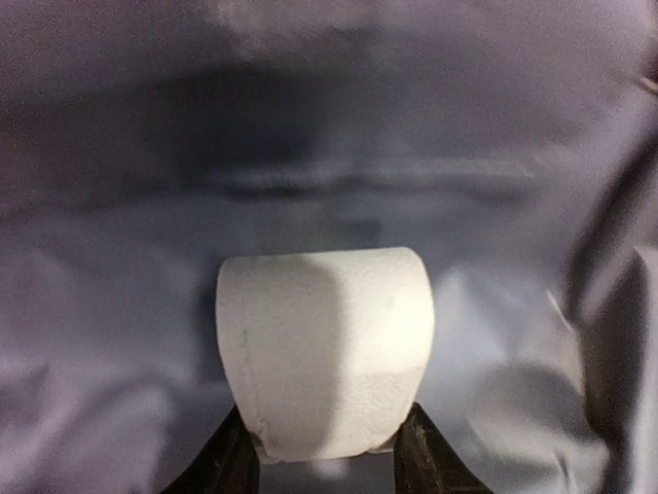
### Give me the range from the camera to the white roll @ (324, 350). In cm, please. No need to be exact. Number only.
7

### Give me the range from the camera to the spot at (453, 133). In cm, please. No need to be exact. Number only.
7

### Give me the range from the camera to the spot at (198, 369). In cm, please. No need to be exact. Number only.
11

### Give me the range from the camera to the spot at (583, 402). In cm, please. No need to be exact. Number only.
12

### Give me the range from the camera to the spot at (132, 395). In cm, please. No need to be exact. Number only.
11

